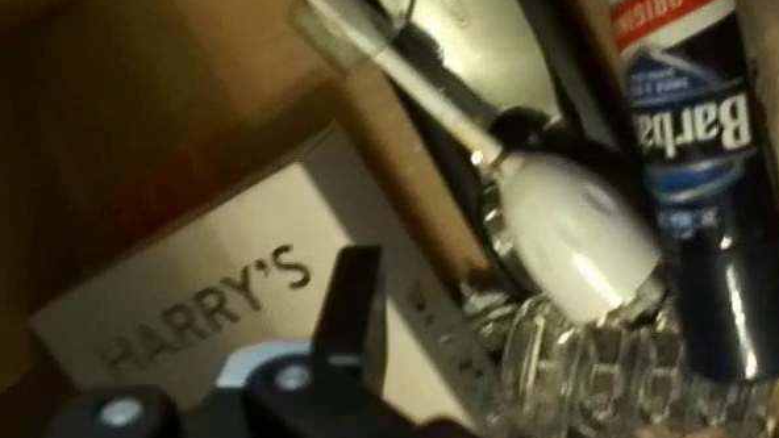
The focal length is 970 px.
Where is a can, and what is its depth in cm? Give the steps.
Position in the image: (699, 115)
Edges: (641, 156), (765, 127)
Span in the image = √((765 − 641)² + (156 − 127)²) = 127 px
Actual span ≈ 3.2 cm
Distance = focal length × actual span ÷ span in the image = 970 × 3.2 ÷ 127 = 24.4 cm
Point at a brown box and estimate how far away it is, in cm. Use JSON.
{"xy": [101, 51], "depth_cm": 31.3}
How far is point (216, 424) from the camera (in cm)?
11.3
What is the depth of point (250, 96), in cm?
30.9
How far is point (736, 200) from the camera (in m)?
0.244
